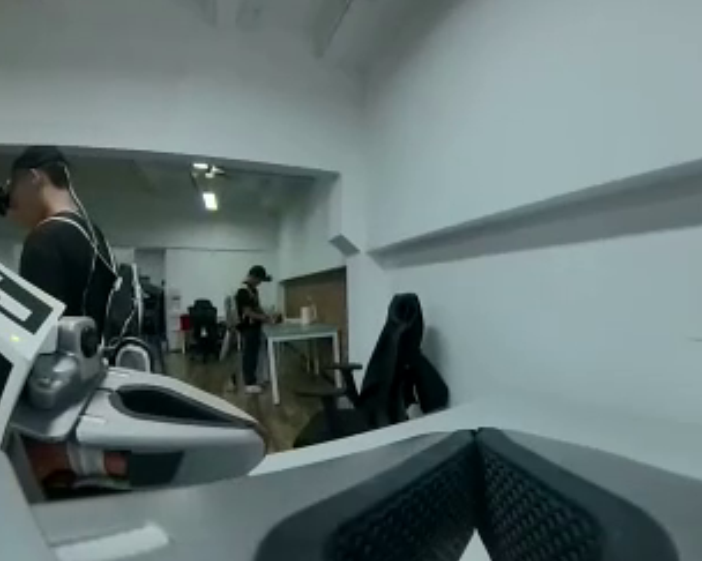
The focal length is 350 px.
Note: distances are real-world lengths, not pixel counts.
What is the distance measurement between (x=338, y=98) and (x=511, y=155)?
2.010m

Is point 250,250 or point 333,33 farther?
point 250,250

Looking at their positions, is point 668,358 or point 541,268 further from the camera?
point 541,268

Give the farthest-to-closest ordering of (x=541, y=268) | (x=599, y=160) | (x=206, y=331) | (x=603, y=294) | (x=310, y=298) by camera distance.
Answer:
(x=206, y=331) → (x=310, y=298) → (x=541, y=268) → (x=603, y=294) → (x=599, y=160)

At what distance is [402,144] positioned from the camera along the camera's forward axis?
83.22 inches

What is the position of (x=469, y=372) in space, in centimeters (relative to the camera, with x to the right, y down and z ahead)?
(58.2, 48.4, 169.2)

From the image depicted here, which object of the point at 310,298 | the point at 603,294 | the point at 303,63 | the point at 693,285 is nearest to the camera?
the point at 693,285

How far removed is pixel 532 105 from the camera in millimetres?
1071

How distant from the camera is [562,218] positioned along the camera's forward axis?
43.55 inches

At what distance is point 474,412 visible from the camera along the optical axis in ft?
3.491

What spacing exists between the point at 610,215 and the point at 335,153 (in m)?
2.243

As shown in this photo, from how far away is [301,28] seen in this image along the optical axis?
2.597m

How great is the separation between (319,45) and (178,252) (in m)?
4.534

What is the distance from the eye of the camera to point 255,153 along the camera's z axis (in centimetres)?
260.4

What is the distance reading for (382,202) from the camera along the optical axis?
2407mm

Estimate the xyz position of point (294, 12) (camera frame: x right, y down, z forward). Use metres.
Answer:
(-0.577, -2.008, 2.408)

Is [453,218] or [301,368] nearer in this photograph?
[453,218]

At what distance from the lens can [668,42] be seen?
0.552m

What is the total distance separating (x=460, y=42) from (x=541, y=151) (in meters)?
0.901

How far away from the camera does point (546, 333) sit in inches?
47.23

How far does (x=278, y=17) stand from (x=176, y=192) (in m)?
4.296

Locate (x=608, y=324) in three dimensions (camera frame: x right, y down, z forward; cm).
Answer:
(82.6, 16.0, 92.8)

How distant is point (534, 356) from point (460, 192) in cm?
81.1
